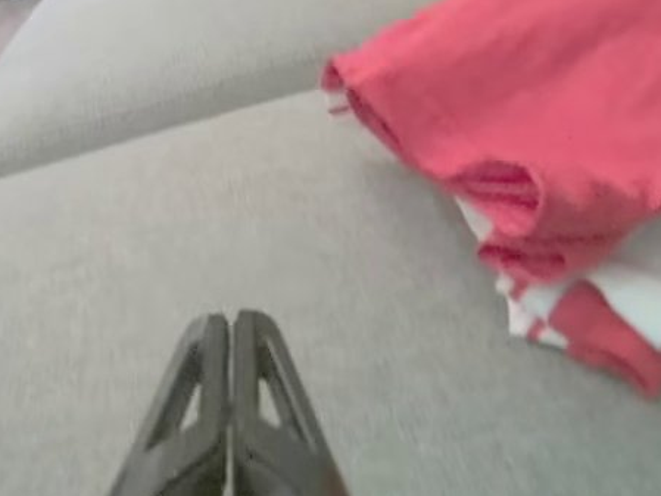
**Question:** Depth comparison between point x=564, y=430 and point x=577, y=115: which is farther?
**Answer:** point x=577, y=115

**Question:** Which one is more in the foreground, point x=278, y=24 or point x=36, y=368?
**Answer:** point x=36, y=368

**Question:** Point x=106, y=24 is how far from the camera, in centimetres?
**Answer:** 76.7 cm

